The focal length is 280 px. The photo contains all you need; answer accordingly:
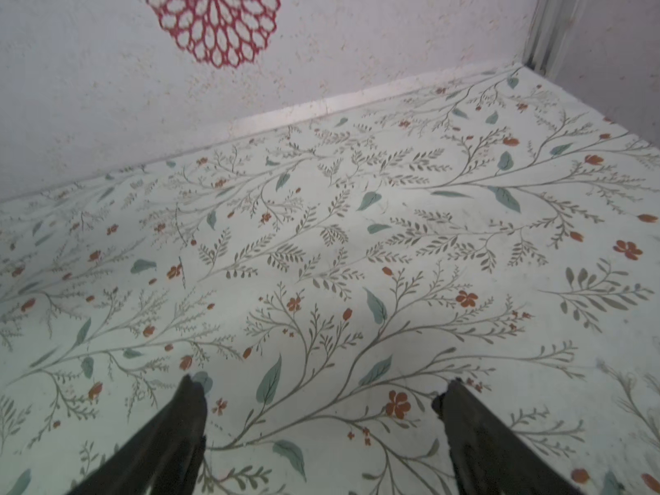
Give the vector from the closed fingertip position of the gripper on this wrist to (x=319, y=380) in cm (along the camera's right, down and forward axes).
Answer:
(-0.6, 4.1, 10.4)

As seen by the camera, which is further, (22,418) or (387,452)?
(22,418)

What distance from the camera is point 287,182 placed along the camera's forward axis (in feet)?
1.13

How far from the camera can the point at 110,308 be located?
10.86 inches

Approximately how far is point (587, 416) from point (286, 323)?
19.9 centimetres

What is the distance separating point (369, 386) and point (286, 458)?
0.218 ft

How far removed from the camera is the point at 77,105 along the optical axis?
41.6 cm

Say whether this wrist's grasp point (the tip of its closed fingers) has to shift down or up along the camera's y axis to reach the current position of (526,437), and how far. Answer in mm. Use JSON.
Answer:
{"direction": "down", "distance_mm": 53}

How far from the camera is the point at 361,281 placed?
24.1cm

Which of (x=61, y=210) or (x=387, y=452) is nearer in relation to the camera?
(x=387, y=452)

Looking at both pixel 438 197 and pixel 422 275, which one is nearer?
pixel 422 275

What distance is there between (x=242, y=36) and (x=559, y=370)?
1.609 ft

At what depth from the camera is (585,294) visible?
0.20m

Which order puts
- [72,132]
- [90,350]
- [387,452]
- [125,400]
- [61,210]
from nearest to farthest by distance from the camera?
[387,452], [125,400], [90,350], [61,210], [72,132]

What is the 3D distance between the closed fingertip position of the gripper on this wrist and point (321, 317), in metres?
0.13

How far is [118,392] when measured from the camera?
0.22 m

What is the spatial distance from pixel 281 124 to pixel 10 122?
415 millimetres

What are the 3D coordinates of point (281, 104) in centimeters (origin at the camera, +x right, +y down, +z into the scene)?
(-8.1, -22.5, 45.8)

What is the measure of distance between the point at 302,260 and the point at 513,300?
0.17 metres

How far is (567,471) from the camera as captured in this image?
150 mm

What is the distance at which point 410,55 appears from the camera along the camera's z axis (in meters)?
0.43

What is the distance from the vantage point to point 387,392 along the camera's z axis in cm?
18.7

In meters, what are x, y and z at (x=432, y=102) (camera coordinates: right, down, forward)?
(0.146, -0.193, 0.390)

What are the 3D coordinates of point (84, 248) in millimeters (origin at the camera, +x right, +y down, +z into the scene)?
(-308, 0, 343)

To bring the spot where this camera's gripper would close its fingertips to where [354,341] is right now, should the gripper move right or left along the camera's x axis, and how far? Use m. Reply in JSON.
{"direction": "right", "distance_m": 0.021}

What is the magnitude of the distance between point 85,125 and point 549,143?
652mm

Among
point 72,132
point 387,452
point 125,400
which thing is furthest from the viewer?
point 72,132
